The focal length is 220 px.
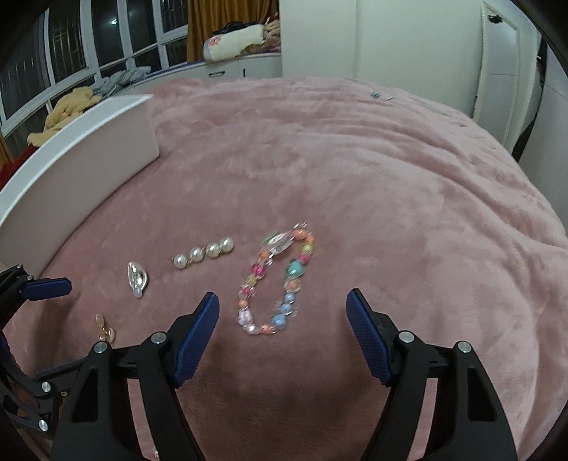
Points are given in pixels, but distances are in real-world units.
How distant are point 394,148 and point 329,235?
0.638ft

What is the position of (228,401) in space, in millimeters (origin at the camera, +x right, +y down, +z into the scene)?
(-35, 106, 106)

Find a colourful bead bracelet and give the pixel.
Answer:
(275, 284)

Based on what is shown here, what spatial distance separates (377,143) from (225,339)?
11.88 inches

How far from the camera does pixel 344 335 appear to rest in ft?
0.416

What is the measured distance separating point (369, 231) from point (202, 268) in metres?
0.141

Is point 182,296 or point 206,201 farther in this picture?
point 206,201

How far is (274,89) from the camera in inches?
17.15

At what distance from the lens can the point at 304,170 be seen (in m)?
0.235

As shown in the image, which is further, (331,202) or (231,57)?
(231,57)

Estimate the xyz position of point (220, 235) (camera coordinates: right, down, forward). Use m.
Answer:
(-0.054, 0.000, 0.182)

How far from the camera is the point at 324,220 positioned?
0.616 ft

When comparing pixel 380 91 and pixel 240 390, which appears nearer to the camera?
pixel 240 390

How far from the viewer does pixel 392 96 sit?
412 mm

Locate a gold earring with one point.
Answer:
[104,328]

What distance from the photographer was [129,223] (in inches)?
7.59

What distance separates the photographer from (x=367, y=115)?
0.326 metres

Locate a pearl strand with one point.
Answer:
(196, 255)

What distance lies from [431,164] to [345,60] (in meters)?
1.011

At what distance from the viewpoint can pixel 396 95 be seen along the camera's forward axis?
43.1 centimetres
